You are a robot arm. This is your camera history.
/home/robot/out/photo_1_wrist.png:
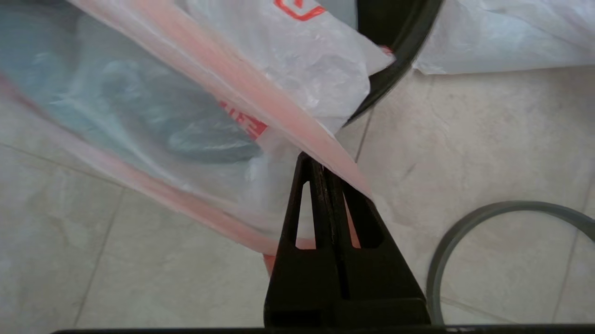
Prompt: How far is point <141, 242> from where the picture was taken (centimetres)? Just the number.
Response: 42.7

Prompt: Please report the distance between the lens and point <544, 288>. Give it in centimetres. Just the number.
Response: 38.4

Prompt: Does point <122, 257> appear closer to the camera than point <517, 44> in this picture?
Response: no

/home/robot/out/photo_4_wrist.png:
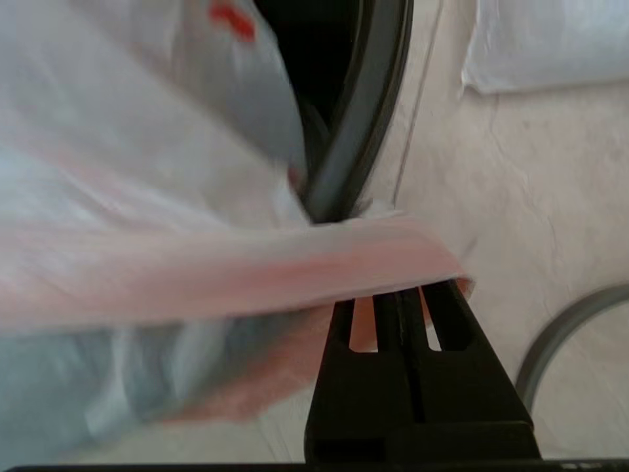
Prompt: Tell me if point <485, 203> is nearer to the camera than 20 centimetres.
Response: no

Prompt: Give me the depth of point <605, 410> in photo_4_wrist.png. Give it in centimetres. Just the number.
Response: 33.0

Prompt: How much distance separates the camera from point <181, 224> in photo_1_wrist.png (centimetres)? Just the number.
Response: 42.4

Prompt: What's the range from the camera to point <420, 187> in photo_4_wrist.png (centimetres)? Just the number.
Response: 36.0

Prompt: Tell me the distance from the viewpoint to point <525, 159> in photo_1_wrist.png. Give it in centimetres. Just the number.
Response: 39.9

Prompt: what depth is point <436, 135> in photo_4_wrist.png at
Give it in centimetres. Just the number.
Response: 36.0

